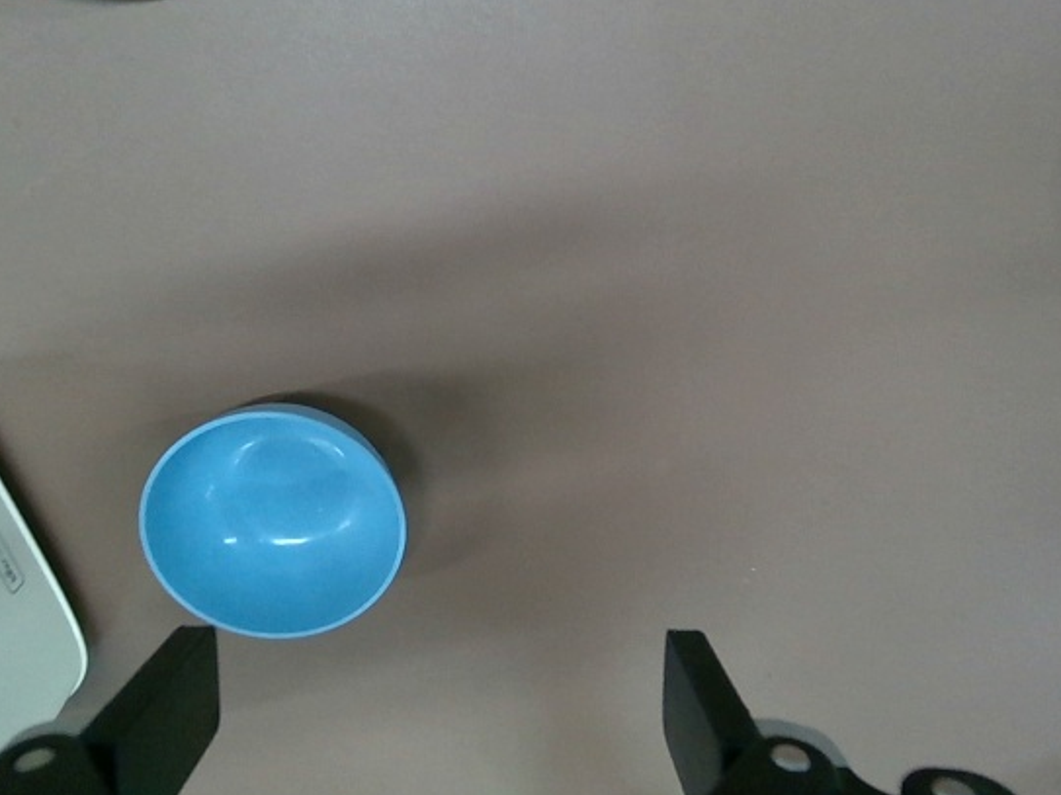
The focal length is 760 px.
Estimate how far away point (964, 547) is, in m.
0.503
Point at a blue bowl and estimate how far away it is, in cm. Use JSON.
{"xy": [272, 512], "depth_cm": 43.6}
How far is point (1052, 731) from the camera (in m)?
0.567
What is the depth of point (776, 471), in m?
0.471
